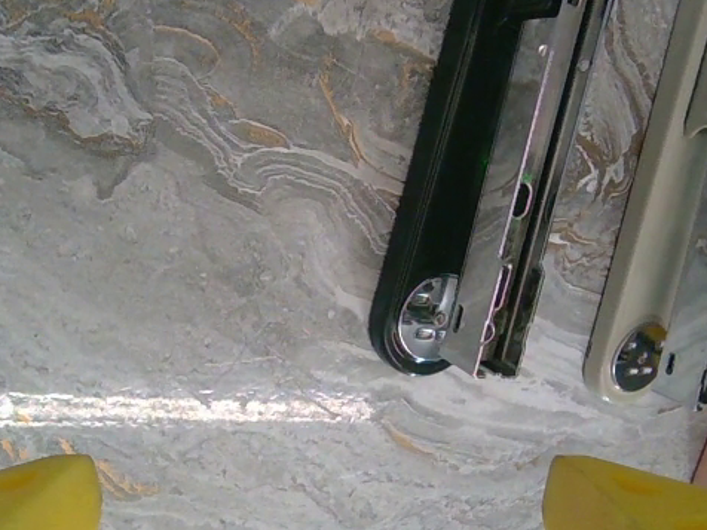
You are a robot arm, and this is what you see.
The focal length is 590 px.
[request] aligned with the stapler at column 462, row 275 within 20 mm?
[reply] Nope
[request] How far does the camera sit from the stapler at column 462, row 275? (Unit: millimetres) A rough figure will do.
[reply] 163 mm
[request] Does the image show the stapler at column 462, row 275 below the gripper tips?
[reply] Nope
